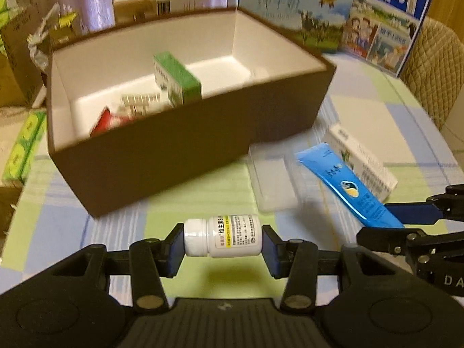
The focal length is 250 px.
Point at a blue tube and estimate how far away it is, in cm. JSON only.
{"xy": [320, 160], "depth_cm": 20.5}
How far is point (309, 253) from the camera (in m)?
0.092
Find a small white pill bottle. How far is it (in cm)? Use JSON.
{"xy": [223, 235], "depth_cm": 14.0}
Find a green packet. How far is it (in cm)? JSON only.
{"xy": [15, 163], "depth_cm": 50.4}
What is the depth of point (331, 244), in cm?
26.8
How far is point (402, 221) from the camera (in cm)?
17.0
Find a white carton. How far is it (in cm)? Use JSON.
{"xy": [369, 169], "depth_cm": 29.5}
